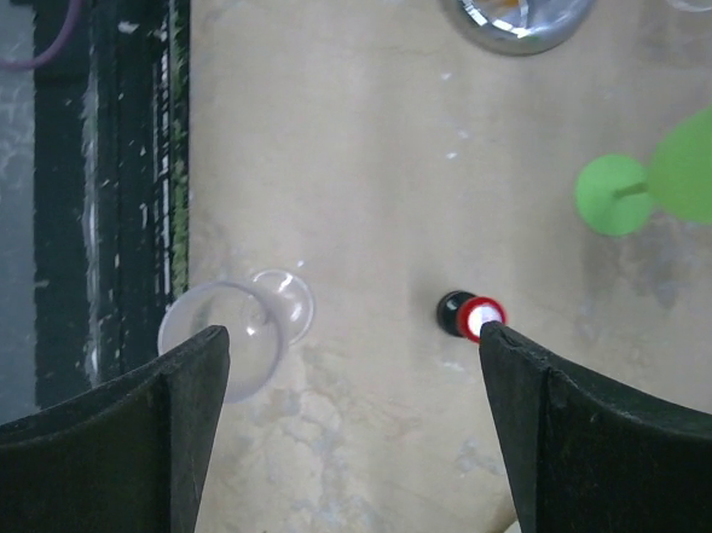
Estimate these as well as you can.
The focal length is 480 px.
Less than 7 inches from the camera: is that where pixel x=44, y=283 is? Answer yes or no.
No

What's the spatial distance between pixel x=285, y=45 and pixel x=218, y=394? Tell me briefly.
It comes to 14 inches.

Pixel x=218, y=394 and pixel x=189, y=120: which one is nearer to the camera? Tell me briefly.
Pretty sure it's pixel x=218, y=394.

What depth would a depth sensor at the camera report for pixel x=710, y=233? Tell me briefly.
Roughly 17 inches from the viewpoint.

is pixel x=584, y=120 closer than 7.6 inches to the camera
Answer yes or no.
No

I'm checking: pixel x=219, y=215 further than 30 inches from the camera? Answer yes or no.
No

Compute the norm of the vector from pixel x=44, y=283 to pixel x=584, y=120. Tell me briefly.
I get 20 inches.

